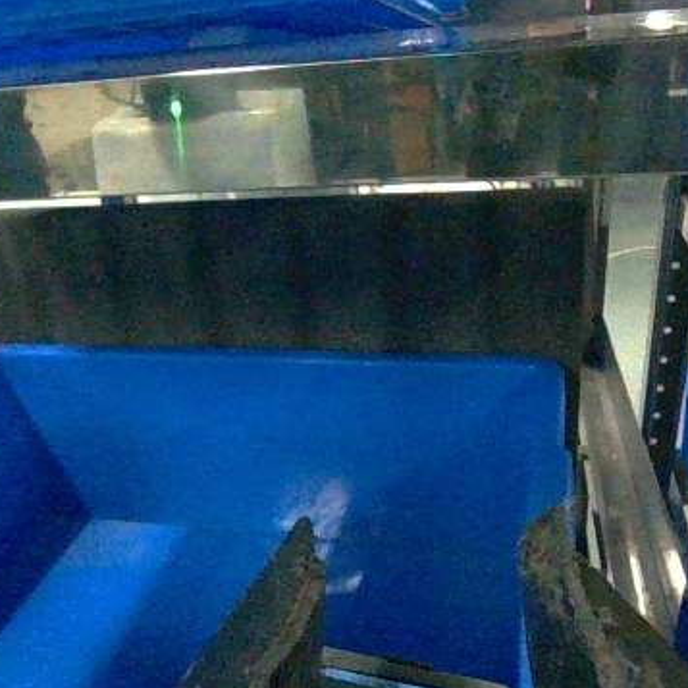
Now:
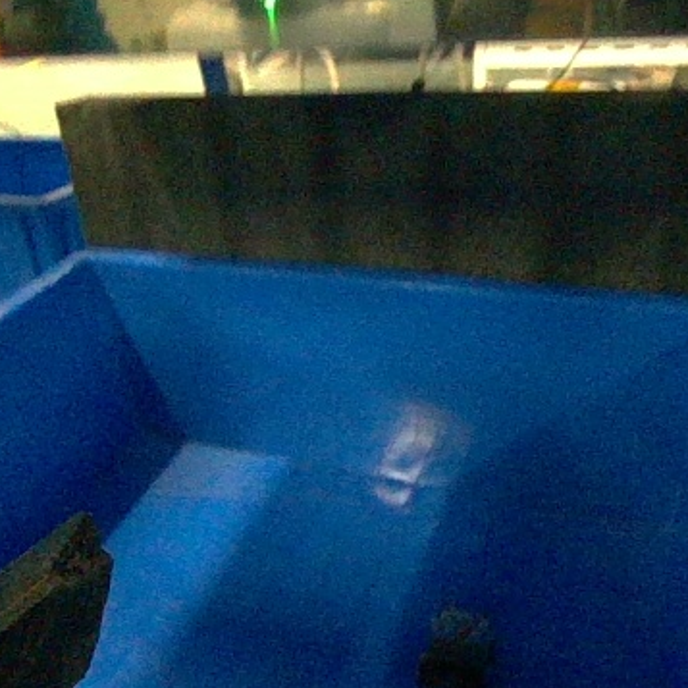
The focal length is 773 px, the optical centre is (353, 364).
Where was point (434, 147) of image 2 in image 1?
[293, 244]
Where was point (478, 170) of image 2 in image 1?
[331, 262]
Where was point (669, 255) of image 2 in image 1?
[490, 323]
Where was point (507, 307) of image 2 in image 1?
[364, 374]
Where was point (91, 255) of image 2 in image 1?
out of view
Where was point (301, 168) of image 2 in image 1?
[182, 266]
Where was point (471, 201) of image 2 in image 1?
[327, 287]
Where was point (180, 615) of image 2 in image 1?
[88, 673]
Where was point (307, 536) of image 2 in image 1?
[205, 592]
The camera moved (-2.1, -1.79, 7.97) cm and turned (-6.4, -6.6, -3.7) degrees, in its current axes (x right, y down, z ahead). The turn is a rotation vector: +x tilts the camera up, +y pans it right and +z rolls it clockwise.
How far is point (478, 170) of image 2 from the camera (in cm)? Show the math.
Match in image 1: (331, 262)
Lens distortion: small
Corrected for the turn = (331, 262) rotated by (6.4, 6.6, 3.7) degrees = (430, 174)
Shift in x = 430 - 478 = -48 px
Pixels from centre = 430 - 353 = 77 px
Depth = (focal length × move right - pixels from centre × move ahead) / shift = (773 × (-2.1) - 77 × 7.97) / (-48) = (-1623.3 - 613.69) / (-48) = -2236.99 / (-48) = 46.6 cm
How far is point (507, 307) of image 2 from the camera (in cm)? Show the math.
Match in image 1: (364, 374)
Lens distortion: small
Corrected for the turn = (364, 374) rotated by (6.4, 6.6, 3.7) degrees = (456, 291)
Shift in x = 456 - 507 = -51 px
Pixels from centre = 456 - 353 = 103 px
Depth = (focal length × move right - pixels from centre × move ahead) / shift = (773 × (-2.1) - 103 × 7.97) / (-51) = (-1623.3 - 820.91) / (-51) = -2444.21 / (-51) = 47.9 cm
